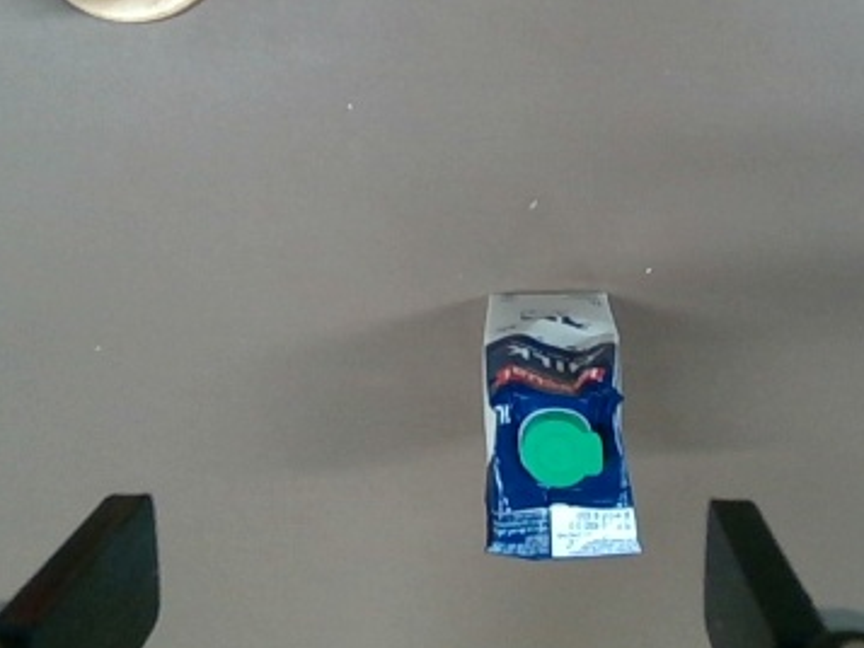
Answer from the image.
Prompt: Is the pointing axis of your fingers within 1.7 inches of the green cap? Format: JSON
Response: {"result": false}

Prompt: Camera-to-green cap range (inches)? Format: JSON
Response: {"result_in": 15.9}

